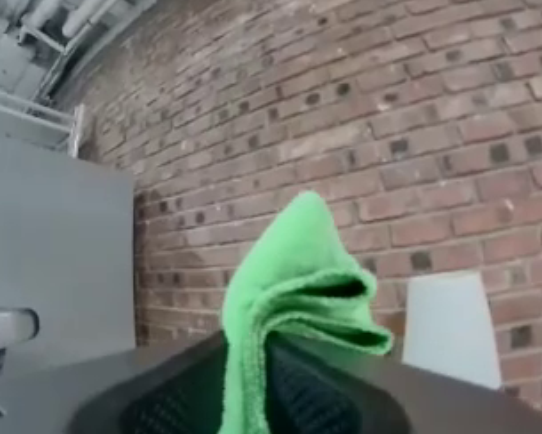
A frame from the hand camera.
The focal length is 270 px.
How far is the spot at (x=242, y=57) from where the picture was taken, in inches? 30.4 inches.
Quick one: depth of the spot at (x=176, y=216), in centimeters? 82.0 centimeters.
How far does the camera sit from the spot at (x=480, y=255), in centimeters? 45.2 centimeters.
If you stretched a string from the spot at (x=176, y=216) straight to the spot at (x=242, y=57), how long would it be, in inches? 21.8 inches.
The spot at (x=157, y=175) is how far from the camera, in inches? 35.0 inches.
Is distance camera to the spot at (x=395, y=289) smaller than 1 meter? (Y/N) Y.
